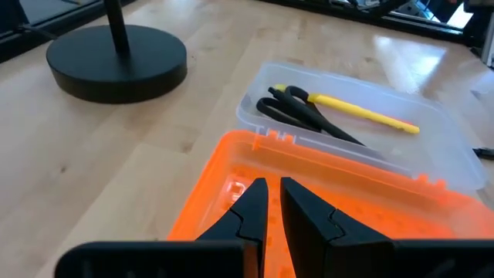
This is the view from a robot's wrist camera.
What movement along the gripper's own three axes takes its tips to the yellow pencil at (319, 99)?
You'd move 2.9 inches right, 0.1 inches up and 7.9 inches forward.

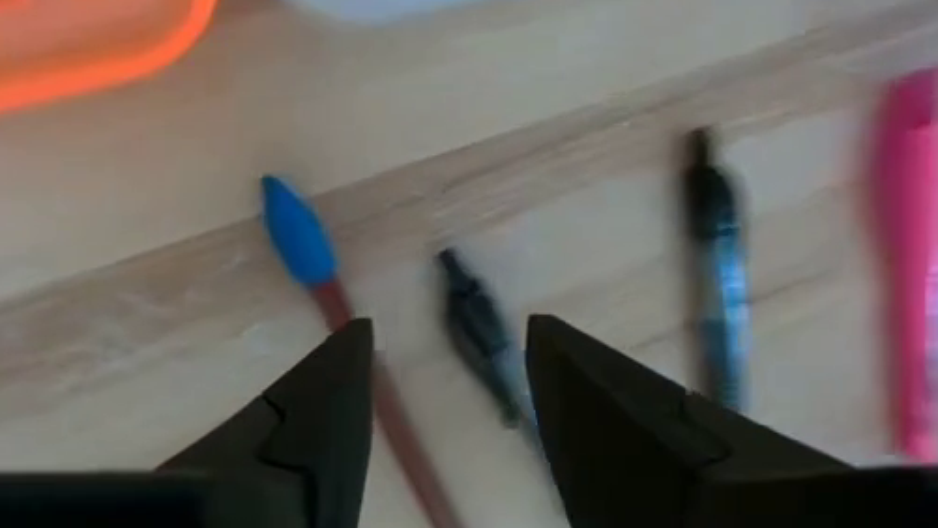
What movement along the gripper's own three axes takes its tips to the pink pen at (912, 160)?
You'd move 6.0 inches right, 0.5 inches up and 3.5 inches forward.

